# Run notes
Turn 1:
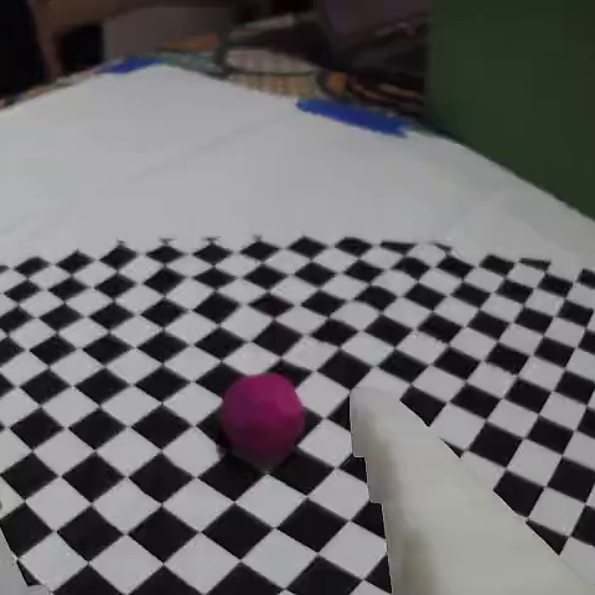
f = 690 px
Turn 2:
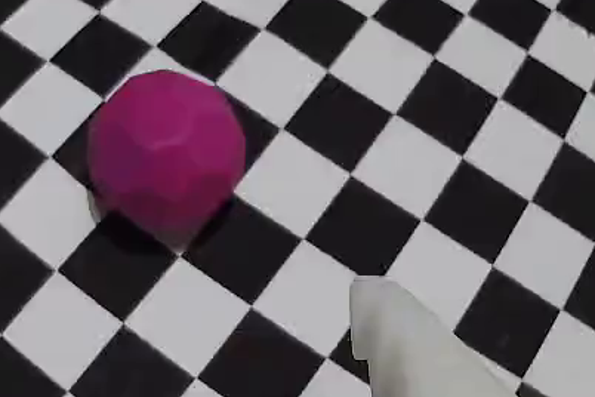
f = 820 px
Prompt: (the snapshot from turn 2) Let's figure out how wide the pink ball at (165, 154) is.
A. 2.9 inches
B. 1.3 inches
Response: B. 1.3 inches

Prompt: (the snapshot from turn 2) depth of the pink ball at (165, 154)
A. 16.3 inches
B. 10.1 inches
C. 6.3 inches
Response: C. 6.3 inches

